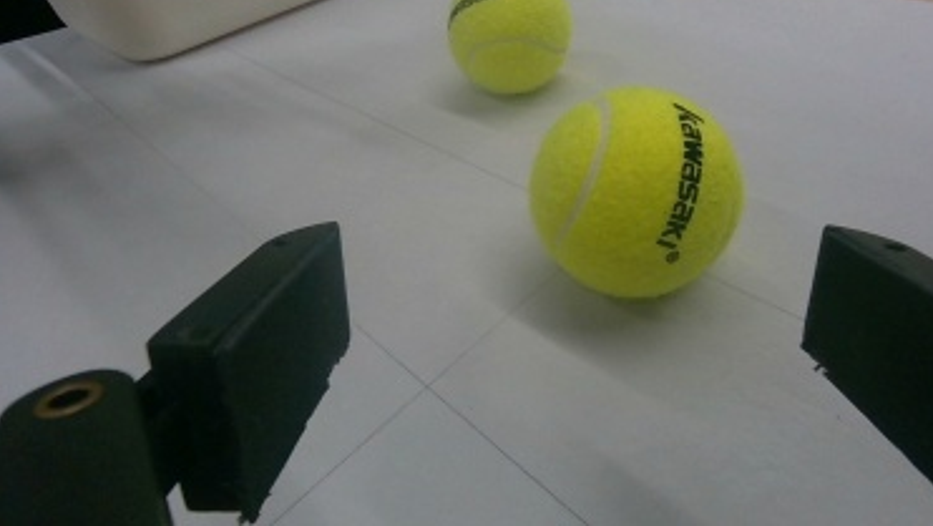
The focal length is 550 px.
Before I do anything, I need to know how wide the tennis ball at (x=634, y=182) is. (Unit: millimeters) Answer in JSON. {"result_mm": 62}
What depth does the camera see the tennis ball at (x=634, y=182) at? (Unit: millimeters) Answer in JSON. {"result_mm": 149}
